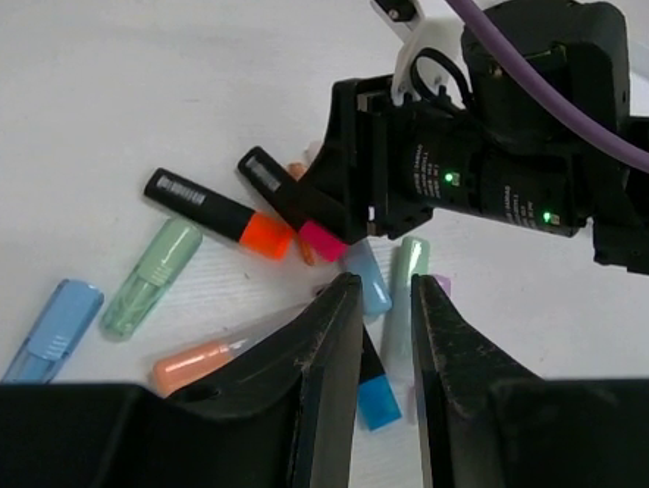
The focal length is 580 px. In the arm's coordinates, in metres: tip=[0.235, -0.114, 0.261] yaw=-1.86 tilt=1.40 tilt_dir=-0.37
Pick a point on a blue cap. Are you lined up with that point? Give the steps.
Blue cap: pixel (75, 302)
Going straight down, the gripper lands at: (226, 426)
Error right in the picture ≈ -0.099 m
Error up in the picture ≈ 0.062 m
Picture right, in the arm's axes = (cos(yaw), sin(yaw)) = (cos(-1.86), sin(-1.86)) = (-0.285, -0.958)
Picture up, in the arm's axes = (-sin(yaw), cos(yaw)) = (0.958, -0.285)
Move = error right × picture right + error up × picture up = -0.099 × (-0.285, -0.958) + 0.062 × (0.958, -0.285) = (0.088, 0.077) m
Target = tip + move = (0.235, -0.114) + (0.088, 0.077) = (0.323, -0.037) m
Distance to move = √(0.088² + 0.077²) = 0.117 m
Lined up (within 0.02 m)? 0.117 ≥ 0.02, so no
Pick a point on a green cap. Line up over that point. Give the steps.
Green cap: pixel (176, 243)
Going straight down, the gripper lands at: (226, 426)
Error right in the picture ≈ -0.050 m
Error up in the picture ≈ 0.111 m
Picture right, in the arm's axes = (cos(yaw), sin(yaw)) = (cos(-1.86), sin(-1.86)) = (-0.285, -0.958)
Picture up, in the arm's axes = (-sin(yaw), cos(yaw)) = (0.958, -0.285)
Move = error right × picture right + error up × picture up = -0.050 × (-0.285, -0.958) + 0.111 × (0.958, -0.285) = (0.121, 0.016) m
Target = tip + move = (0.235, -0.114) + (0.121, 0.016) = (0.356, -0.098) m
Distance to move = √(0.121² + 0.016²) = 0.122 m
Lined up to begin with (within 0.02 m)? 0.122 ≥ 0.02, so no
